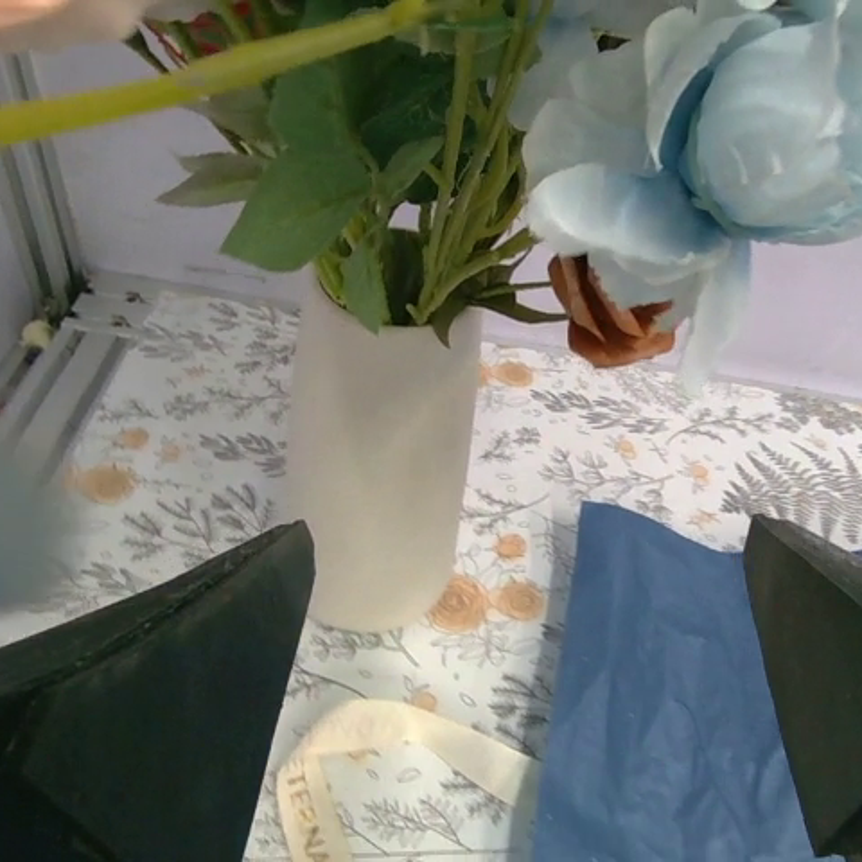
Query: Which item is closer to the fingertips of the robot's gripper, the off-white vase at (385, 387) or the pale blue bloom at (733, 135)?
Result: The pale blue bloom.
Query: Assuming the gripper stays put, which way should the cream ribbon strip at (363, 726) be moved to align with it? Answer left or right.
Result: Right.
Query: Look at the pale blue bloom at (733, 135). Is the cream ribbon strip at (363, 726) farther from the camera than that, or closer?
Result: Farther.
